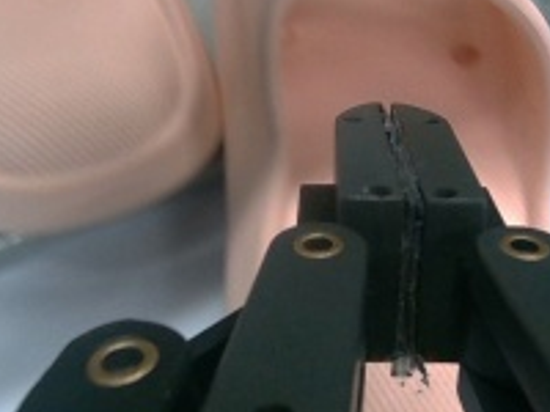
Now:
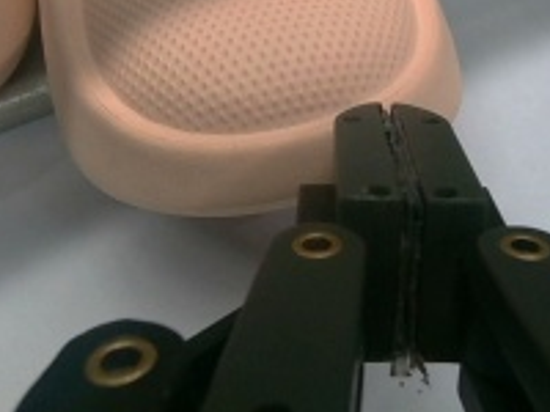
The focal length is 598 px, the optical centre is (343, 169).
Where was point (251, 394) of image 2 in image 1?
on the gripper
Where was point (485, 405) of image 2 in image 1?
on the gripper
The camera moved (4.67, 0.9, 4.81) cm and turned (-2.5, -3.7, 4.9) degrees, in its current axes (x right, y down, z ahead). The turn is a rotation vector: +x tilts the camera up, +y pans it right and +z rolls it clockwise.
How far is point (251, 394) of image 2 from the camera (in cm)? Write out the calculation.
In image 1: it moves with the camera, so can't triangulate
Estimated depth ≈ 5.4 cm
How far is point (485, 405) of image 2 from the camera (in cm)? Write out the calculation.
In image 1: it moves with the camera, so can't triangulate
Estimated depth ≈ 7.6 cm
